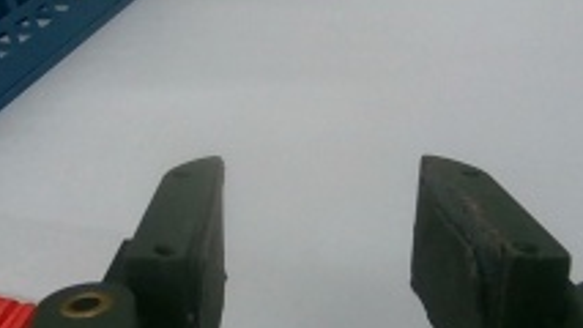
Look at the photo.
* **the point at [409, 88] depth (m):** 0.296
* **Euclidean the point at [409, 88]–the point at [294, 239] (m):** 0.111
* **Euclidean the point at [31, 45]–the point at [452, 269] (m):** 0.329
